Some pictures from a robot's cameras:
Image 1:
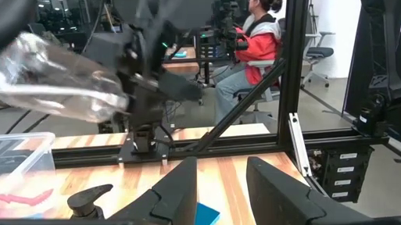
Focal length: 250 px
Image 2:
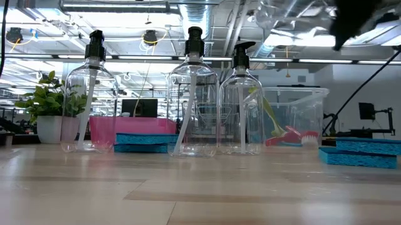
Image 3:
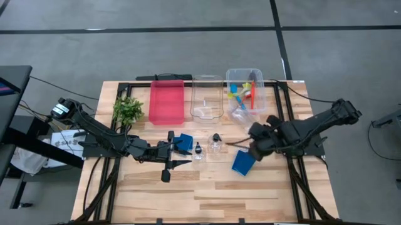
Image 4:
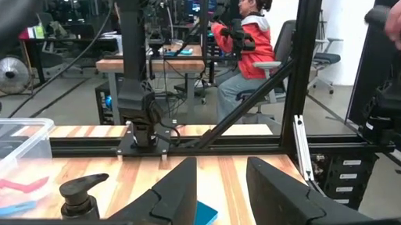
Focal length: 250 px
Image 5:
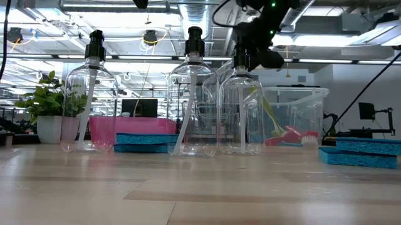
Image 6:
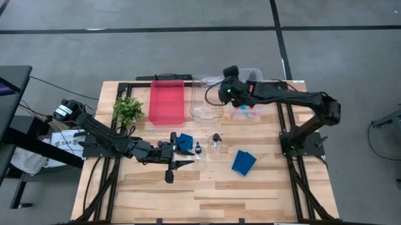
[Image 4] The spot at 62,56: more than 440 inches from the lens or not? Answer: Nope
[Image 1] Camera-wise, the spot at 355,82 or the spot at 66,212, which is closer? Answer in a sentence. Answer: From the camera's viewpoint, the closer of the spot at 355,82 and the spot at 66,212 is the spot at 66,212.
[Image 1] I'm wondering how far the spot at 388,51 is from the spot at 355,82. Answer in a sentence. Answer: As the crow flies, the spot at 355,82 to the spot at 388,51 is 98.4 inches.
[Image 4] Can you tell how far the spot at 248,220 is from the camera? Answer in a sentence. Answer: The image puts the spot at 248,220 at a depth of 17.0 inches.
